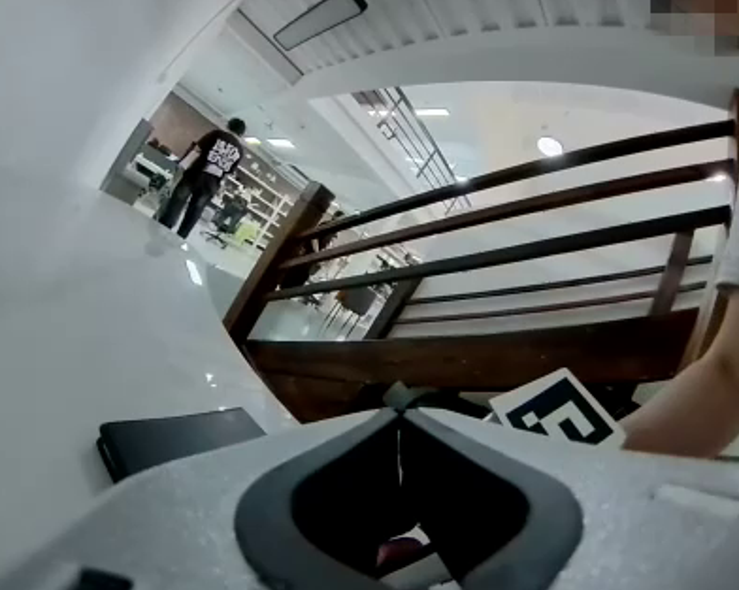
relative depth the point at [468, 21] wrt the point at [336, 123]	-229 centimetres.
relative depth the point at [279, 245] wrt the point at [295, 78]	-121 centimetres.
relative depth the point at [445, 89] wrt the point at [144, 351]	360 centimetres.
